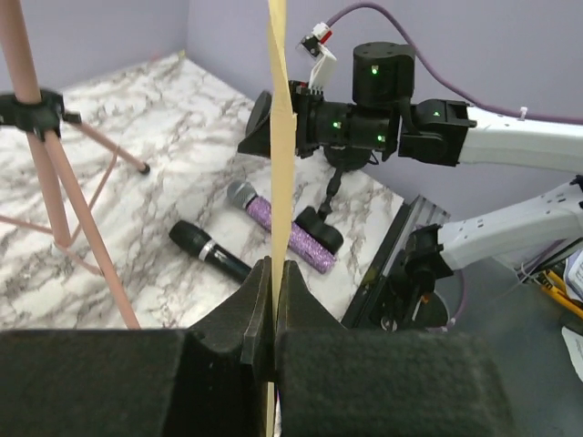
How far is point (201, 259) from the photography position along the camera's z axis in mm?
561

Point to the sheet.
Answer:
(278,137)

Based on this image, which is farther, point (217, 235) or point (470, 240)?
point (217, 235)

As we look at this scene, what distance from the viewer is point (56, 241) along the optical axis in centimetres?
45.5

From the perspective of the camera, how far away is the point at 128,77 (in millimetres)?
818

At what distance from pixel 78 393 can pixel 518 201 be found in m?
0.911

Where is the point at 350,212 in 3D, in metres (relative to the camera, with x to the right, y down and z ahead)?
(0.121, -0.023, 0.777)

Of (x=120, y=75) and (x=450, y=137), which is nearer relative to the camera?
(x=450, y=137)

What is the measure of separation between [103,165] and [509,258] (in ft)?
2.932

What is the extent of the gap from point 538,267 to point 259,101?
2.415 ft

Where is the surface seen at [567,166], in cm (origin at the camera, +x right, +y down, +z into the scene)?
(32.5, -6.8, 42.0)

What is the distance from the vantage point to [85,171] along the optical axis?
0.615 meters

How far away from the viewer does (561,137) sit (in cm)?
40.1

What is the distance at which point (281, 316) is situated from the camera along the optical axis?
88mm

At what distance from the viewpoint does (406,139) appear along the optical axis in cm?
42.6

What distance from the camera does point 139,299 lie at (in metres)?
0.509

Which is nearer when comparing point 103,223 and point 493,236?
point 493,236

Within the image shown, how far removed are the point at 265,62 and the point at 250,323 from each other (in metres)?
0.912
